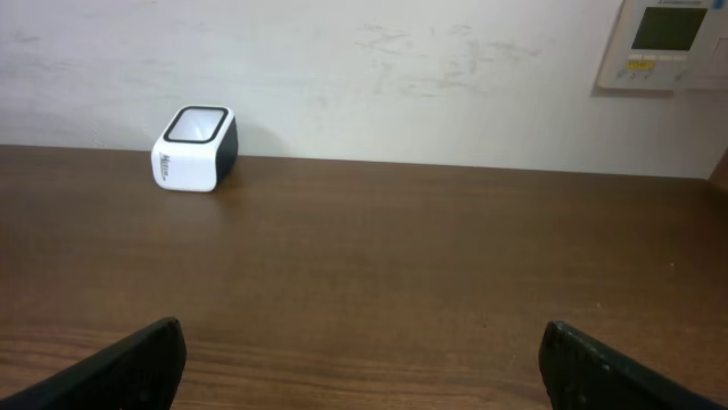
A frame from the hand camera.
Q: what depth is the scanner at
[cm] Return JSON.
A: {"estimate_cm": 49.4}
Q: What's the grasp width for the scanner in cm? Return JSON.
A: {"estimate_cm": 11.6}
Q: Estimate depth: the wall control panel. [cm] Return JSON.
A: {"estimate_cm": 52.3}
